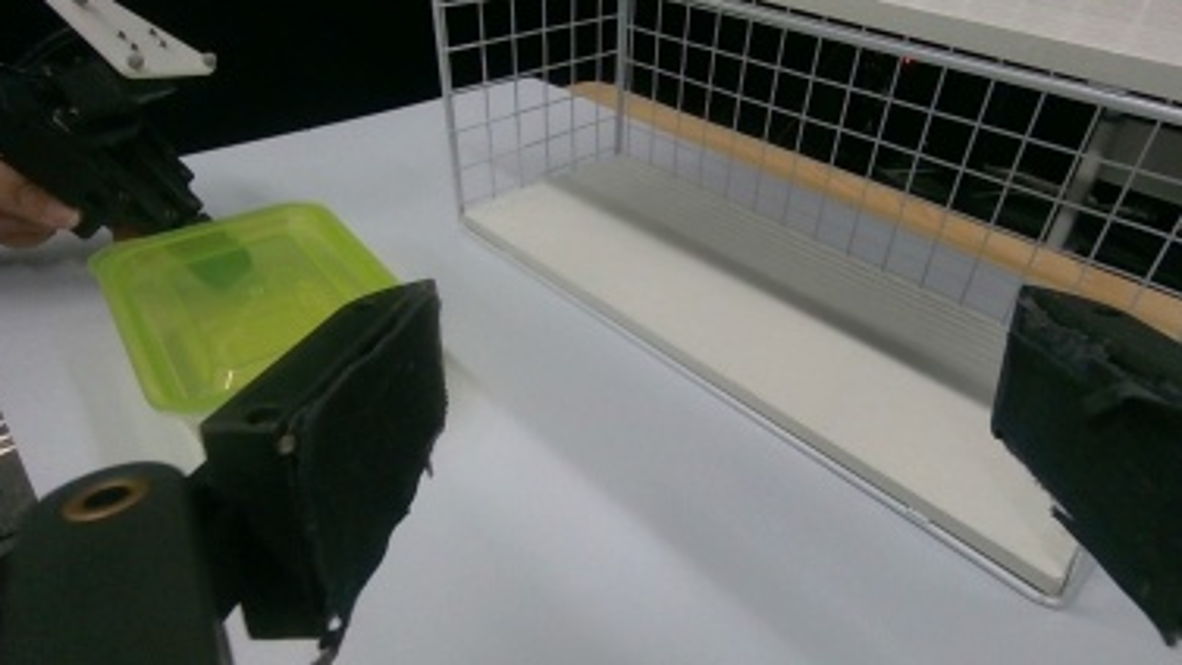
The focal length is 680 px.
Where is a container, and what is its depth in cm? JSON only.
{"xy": [224, 296], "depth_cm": 33.5}
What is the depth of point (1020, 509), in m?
0.287
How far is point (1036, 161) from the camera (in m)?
0.641
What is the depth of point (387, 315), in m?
0.080
